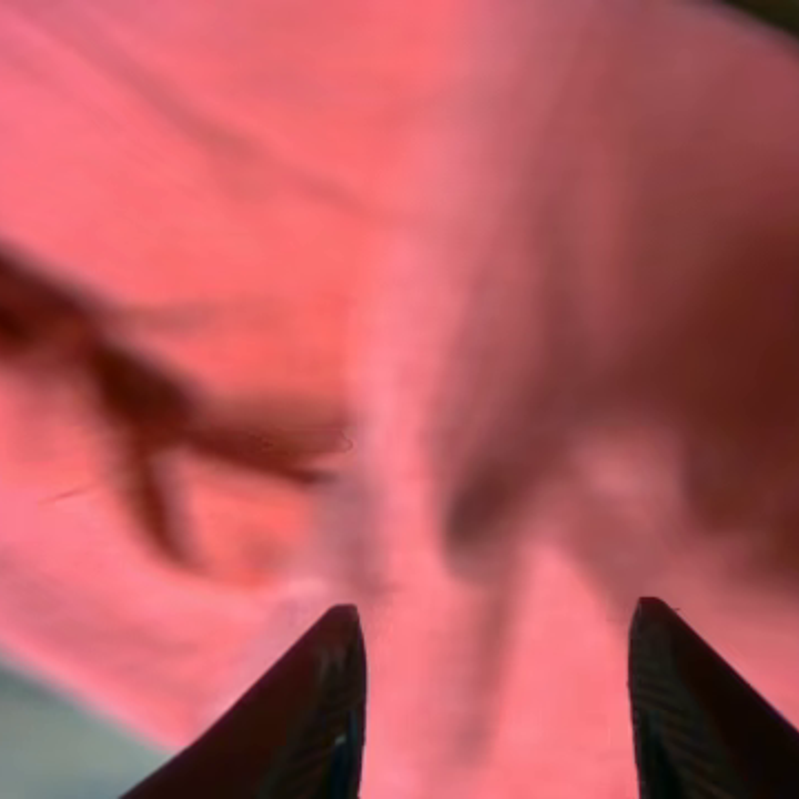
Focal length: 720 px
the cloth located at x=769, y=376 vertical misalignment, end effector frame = up 22mm
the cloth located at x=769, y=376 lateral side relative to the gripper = right
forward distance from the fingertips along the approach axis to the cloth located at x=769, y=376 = 44mm
